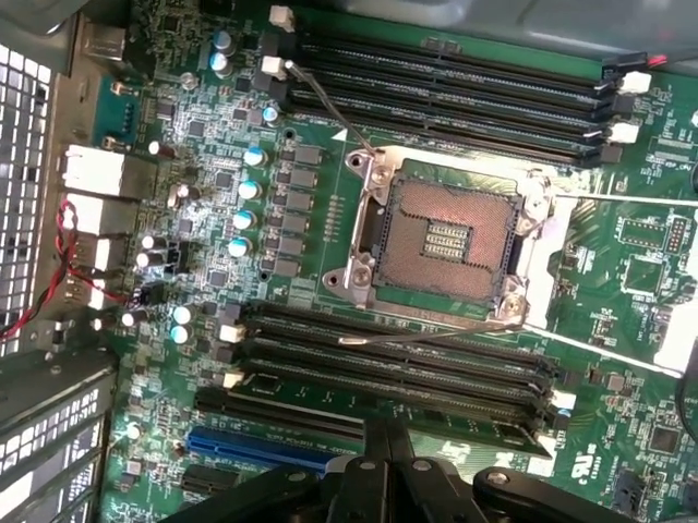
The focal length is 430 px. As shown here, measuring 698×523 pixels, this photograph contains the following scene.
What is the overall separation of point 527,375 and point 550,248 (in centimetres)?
6.0

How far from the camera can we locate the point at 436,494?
9.2cm

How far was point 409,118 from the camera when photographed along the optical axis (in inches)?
7.53

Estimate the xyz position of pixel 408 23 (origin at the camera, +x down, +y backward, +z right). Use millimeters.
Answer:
(-109, -191, 27)

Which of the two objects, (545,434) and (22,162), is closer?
(22,162)

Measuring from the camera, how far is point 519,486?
0.313 ft

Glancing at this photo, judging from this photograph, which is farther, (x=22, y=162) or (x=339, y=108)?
(x=339, y=108)

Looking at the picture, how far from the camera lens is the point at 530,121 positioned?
0.619 feet

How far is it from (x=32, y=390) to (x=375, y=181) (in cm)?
16.4

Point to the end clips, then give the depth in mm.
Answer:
(561,401), 185 mm

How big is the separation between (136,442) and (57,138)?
0.15 m

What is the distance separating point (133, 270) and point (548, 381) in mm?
200

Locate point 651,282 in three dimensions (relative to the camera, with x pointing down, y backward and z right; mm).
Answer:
(7, -196, 140)

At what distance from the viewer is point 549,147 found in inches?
7.44

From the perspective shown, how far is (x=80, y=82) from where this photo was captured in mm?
175

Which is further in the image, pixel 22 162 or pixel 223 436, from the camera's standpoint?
pixel 223 436

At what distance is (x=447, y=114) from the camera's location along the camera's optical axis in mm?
190

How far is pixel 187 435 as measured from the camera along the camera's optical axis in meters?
0.21
